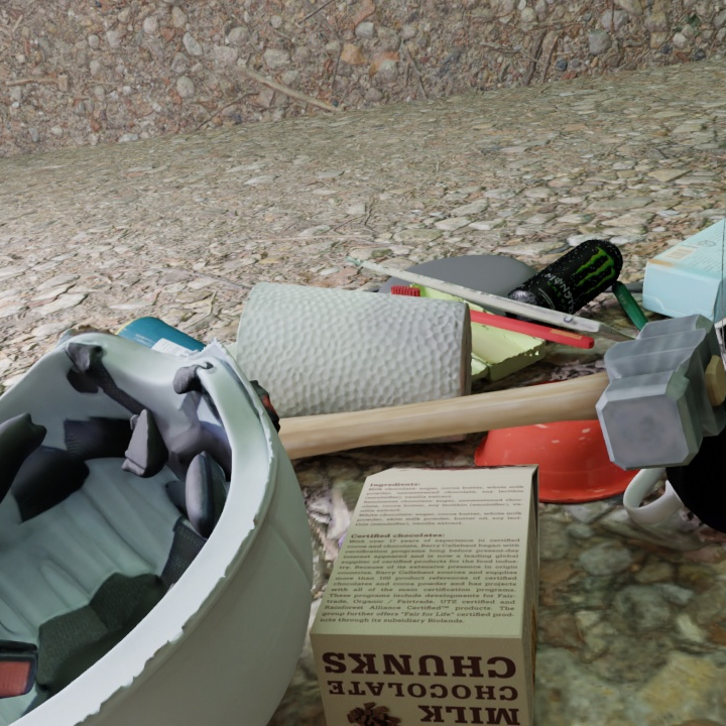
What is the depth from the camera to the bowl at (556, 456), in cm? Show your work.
Edge pixels: (475, 453), (635, 474)
True size parallel to the image plane ≈ 11.4 cm
Size in pixels = √((635 - 475)² + (474 - 453)²) = 161 px
Focal length ≈ 930 px
Depth = focal length · true size / size in pixels = 930 · 11.4 / 161 = 65.9 cm
